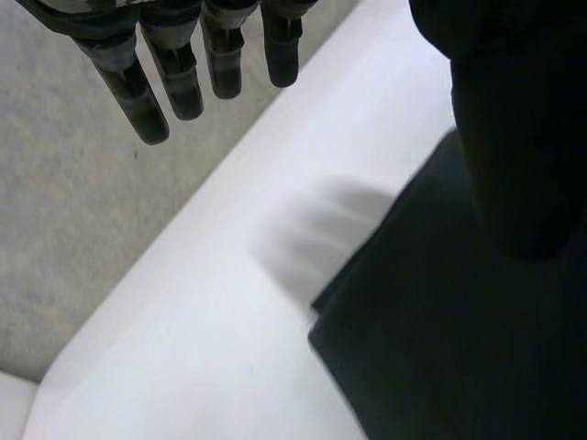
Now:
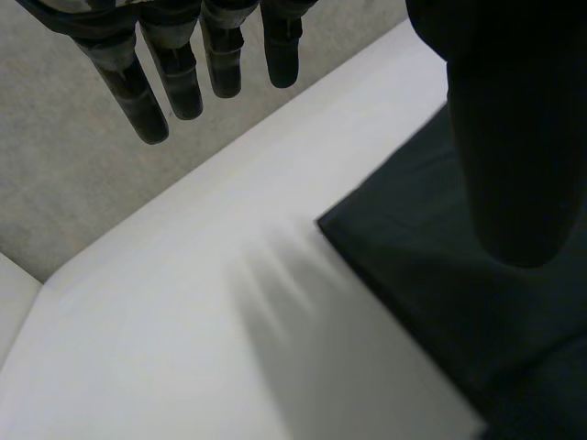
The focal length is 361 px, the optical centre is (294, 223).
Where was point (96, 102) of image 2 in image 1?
[43, 163]
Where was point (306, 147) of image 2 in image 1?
[305, 161]
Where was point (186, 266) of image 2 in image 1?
[187, 362]
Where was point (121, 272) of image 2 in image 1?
[115, 371]
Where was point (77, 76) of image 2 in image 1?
[11, 139]
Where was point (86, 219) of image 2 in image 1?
[70, 299]
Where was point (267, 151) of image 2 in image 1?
[258, 175]
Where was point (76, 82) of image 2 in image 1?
[12, 145]
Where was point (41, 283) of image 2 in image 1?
[37, 383]
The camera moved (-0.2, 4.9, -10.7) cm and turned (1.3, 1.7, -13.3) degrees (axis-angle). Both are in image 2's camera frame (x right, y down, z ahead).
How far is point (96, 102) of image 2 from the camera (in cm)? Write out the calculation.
Match in image 1: (43, 163)
Lens distortion: small
Without the rotation = (43, 163) rotated by (-1.3, -1.7, 13.3) degrees = (48, 112)
Disparity in x = 48 - 96 = -48 px
Pixels from centre = 48 - 294 = -246 px
Depth = (focal length × move right - pixels from centre × move ahead) / disparity = (361 × (-0.2) - (-246) × (-10.7)) / (-48) = (-72.2 - 2632.2) / (-48) = -2704.4 / (-48) = 56.3 cm
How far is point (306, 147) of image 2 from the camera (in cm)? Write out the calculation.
Match in image 1: (305, 161)
Lens distortion: small
Without the rotation = (305, 161) rotated by (-1.3, -1.7, 13.3) degrees = (307, 172)
Disparity in y = 172 - 147 = 25 px
Pixels from centre = 172 - 223 = -51 px
Depth = (focal length × move down - pixels from centre × move ahead) / disparity = (361 × 4.9 - (-51) × (-10.7)) / 25 = (1768.9 - 545.7) / 25 = 1223.2 / 25 = 48.9 cm
